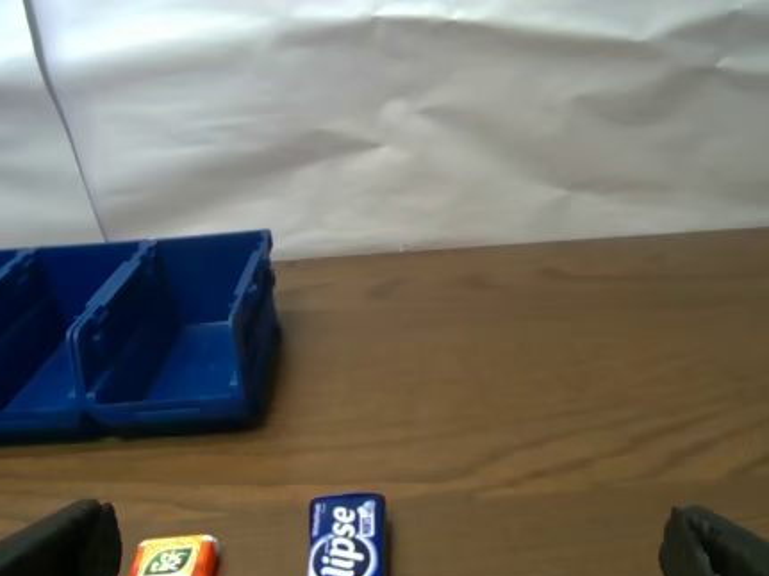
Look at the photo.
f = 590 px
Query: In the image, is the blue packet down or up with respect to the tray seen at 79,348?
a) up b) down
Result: b
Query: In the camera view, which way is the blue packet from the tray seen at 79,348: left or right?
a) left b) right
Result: b
